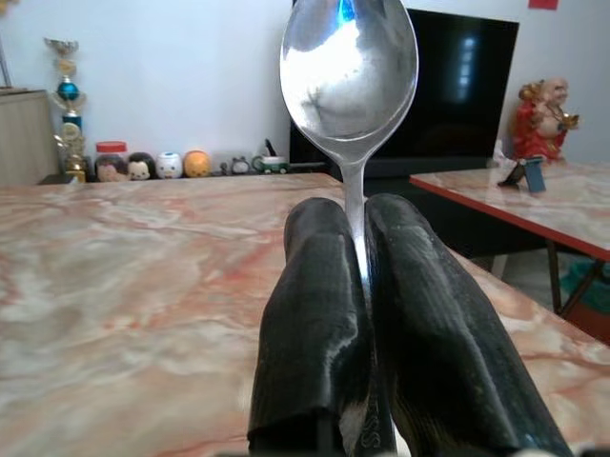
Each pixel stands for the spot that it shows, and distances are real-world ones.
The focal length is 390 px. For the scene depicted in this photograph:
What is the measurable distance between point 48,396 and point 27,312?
133 millimetres

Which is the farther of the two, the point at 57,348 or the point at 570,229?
the point at 570,229

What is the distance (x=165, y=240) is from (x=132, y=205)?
8.04 inches

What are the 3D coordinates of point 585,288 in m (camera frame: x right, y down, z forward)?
(0.665, 0.146, 0.922)

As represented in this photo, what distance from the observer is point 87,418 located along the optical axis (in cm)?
26.0

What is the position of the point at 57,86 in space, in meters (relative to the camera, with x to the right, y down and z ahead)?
(-0.835, -0.470, 1.260)

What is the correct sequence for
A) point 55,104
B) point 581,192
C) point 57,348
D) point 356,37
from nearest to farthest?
point 356,37 < point 57,348 < point 581,192 < point 55,104

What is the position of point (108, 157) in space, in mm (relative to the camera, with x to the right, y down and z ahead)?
(-670, -233, 1271)

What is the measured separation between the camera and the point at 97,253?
0.498m

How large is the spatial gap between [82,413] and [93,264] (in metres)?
0.247

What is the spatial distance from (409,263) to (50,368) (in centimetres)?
34.1

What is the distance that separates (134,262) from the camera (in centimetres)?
47.8

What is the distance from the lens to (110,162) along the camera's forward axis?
1284 millimetres

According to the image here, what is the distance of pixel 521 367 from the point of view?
6.2 centimetres

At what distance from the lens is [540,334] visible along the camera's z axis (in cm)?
37.0

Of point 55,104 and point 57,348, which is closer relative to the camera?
point 57,348

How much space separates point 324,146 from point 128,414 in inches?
9.97

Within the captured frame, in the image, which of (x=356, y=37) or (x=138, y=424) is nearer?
(x=356, y=37)

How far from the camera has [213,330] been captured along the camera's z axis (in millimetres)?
354

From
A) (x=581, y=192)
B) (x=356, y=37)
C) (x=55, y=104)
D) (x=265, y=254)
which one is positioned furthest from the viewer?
(x=55, y=104)

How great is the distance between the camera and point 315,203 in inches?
3.77

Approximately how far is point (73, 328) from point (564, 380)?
0.428 metres

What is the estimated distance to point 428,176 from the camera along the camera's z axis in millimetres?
983
